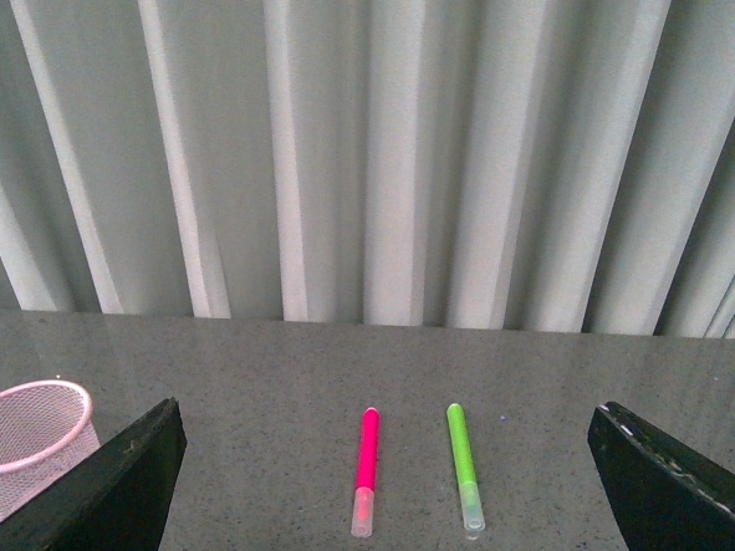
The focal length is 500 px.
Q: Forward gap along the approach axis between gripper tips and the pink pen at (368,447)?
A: 0.243 meters
